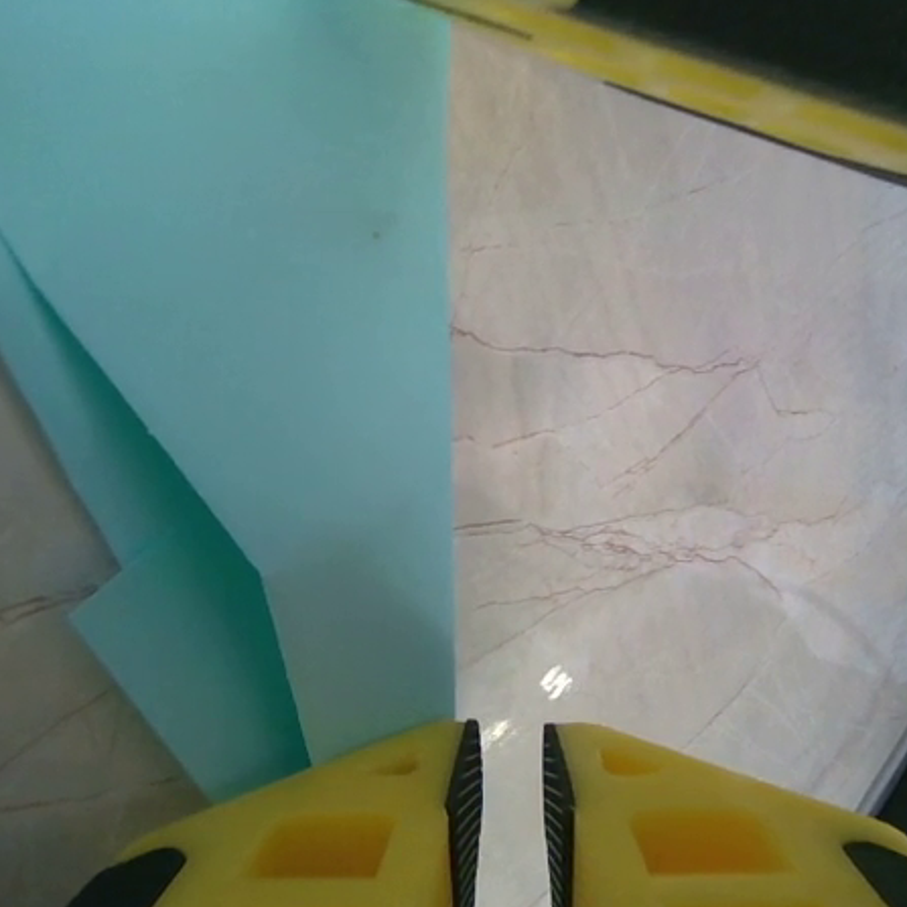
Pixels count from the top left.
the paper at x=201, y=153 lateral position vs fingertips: Left by 2.6 centimeters.
